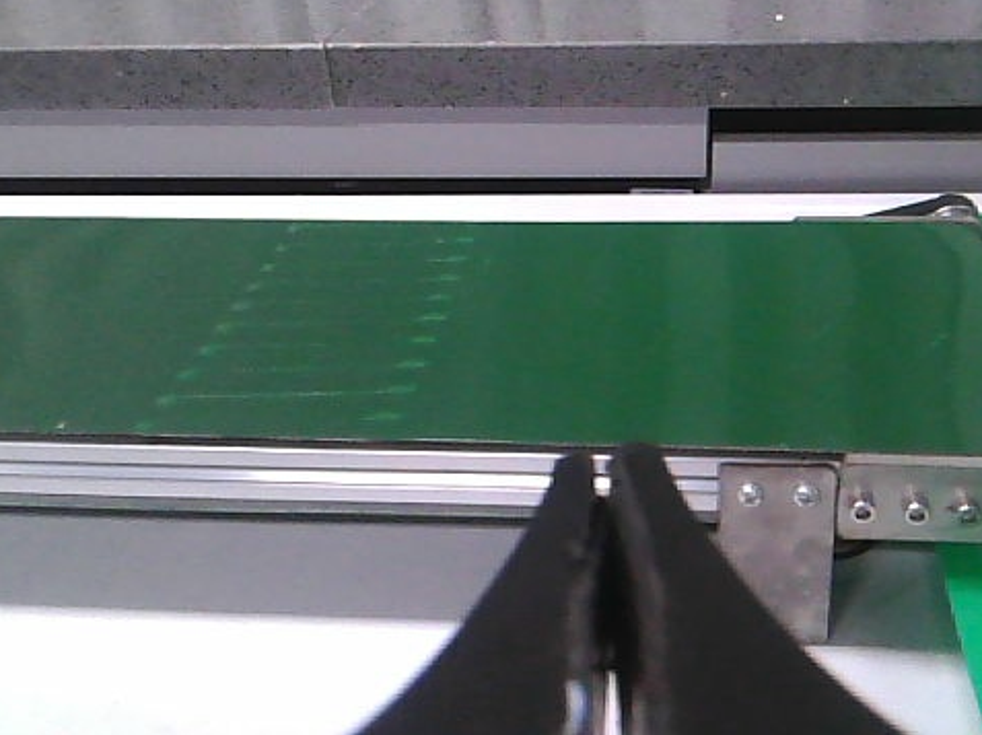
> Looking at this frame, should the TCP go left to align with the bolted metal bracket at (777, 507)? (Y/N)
N
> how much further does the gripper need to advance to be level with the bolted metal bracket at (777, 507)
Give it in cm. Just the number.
15.1
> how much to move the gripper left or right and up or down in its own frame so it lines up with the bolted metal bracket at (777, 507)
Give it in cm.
right 4.7, down 10.1
